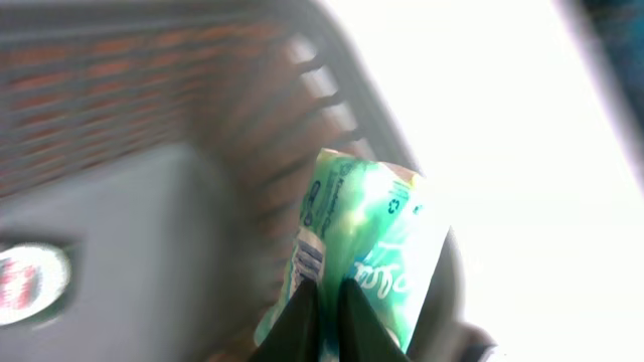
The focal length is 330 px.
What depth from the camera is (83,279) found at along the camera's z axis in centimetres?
31.7

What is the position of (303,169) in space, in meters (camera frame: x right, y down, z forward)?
(-0.022, -0.013, 0.341)

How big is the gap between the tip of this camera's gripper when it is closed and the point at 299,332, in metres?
0.029

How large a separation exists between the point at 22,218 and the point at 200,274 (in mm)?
176

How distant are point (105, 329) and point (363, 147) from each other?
0.305 metres

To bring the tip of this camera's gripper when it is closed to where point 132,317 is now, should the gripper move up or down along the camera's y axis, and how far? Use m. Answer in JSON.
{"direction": "down", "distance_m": 0.106}

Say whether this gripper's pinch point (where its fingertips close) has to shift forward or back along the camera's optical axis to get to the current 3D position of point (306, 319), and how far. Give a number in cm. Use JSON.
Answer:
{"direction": "back", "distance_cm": 2.4}

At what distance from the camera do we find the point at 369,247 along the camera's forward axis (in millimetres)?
86

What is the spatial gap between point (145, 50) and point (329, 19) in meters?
0.139

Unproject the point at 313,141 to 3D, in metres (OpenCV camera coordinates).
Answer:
(-0.011, -0.039, 0.317)

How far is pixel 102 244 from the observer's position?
33.5cm

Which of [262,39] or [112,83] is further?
[262,39]

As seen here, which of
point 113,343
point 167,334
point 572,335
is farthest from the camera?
point 572,335

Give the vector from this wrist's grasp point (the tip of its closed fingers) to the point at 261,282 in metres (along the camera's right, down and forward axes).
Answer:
(-0.082, 0.098, 0.333)

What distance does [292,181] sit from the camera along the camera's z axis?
358mm

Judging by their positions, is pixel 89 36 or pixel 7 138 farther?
pixel 7 138

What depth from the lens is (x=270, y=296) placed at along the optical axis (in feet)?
1.409

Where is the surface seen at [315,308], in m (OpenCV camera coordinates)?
(-0.002, 0.032, 0.084)

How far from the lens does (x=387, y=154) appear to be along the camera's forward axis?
0.938 feet

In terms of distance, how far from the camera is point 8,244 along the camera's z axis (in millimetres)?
289

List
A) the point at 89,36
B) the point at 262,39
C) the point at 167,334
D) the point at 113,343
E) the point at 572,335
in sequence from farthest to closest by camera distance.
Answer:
the point at 572,335 > the point at 167,334 > the point at 113,343 > the point at 262,39 > the point at 89,36

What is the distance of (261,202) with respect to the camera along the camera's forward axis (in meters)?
0.401

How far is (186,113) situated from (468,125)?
0.379 metres

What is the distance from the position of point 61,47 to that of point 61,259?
230 millimetres

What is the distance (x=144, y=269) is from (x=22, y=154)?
16.6 centimetres

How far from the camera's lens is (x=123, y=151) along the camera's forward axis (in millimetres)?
336

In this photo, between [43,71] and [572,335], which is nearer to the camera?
[43,71]
